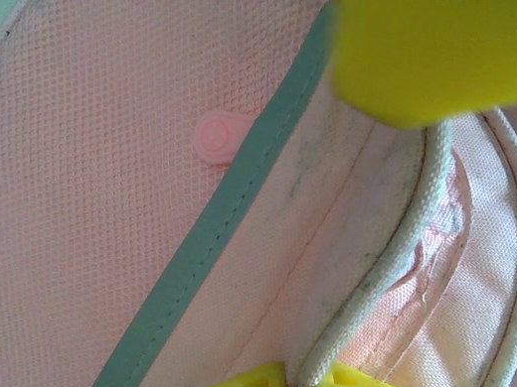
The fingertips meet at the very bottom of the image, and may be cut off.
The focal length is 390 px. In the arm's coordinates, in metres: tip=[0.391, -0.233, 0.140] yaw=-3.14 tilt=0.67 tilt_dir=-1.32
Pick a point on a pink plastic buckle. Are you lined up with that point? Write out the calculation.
Pink plastic buckle: pixel (222, 131)
Spot straight below the gripper: (299, 380)
Offset right in the picture ≈ -0.017 m
Offset up in the picture ≈ 0.062 m
Picture right, in the arm's axes = (cos(yaw), sin(yaw)) = (cos(-3.14), sin(-3.14)) = (-1.000, -0.002)
Picture up, in the arm's axes = (-sin(yaw), cos(yaw)) = (0.002, -1.000)
Move = offset right · picture right + offset up · picture up = -0.017 · (-1.000, -0.002) + 0.062 · (0.002, -1.000) = (0.017, -0.062) m
New position = tip + move = (0.391, -0.233) + (0.017, -0.062) = (0.408, -0.295) m
Distance to move = √(0.017² + (-0.062)²) = 0.064 m
Lined up (within 0.02 m)? 0.064 ≥ 0.02, so no
